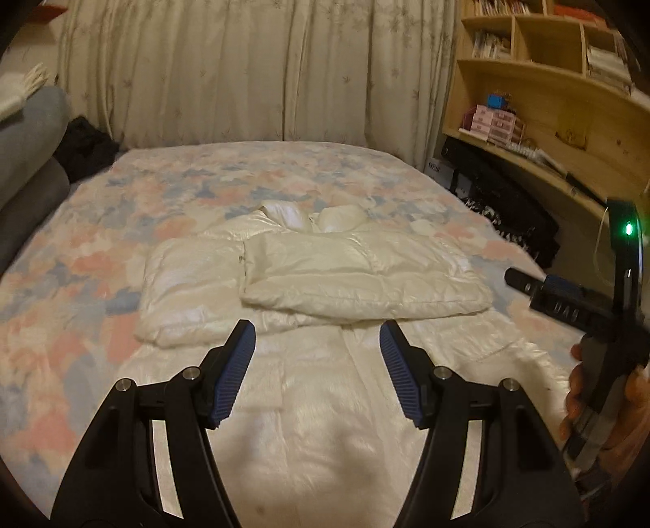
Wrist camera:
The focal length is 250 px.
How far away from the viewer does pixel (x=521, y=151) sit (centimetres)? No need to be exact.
93cm.
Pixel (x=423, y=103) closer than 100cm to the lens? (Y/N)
N.
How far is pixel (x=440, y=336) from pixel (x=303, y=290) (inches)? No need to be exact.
Roughly 9in.
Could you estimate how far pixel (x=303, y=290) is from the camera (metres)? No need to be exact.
Depth: 0.34m.
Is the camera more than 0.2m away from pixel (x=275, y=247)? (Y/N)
Y.
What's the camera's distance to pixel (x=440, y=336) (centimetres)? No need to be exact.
The depth is 34cm.
